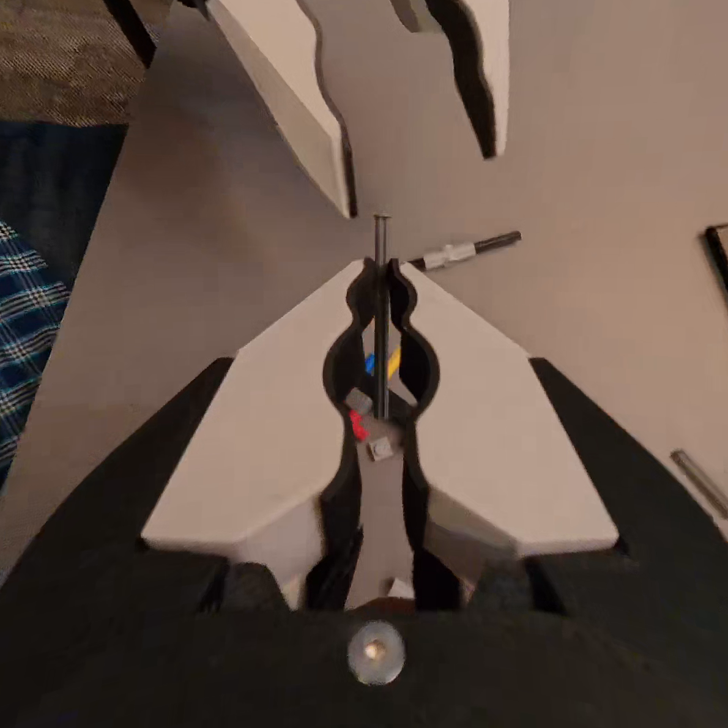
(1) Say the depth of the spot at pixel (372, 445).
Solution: 21.2 cm from the camera.
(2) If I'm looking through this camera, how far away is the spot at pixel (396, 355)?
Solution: Depth: 21.6 cm.
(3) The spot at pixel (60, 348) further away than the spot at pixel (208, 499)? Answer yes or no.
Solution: Yes.
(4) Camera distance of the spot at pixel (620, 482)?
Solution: About 7.2 cm.
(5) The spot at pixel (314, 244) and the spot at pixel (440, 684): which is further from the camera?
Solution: The spot at pixel (314, 244) is deeper.
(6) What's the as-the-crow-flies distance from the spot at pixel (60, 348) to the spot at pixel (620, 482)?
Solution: Estimated: 23.3 cm.
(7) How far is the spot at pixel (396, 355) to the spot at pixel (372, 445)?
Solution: Straight line: 3.9 cm.
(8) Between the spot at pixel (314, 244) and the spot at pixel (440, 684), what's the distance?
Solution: Approximately 20.2 cm.
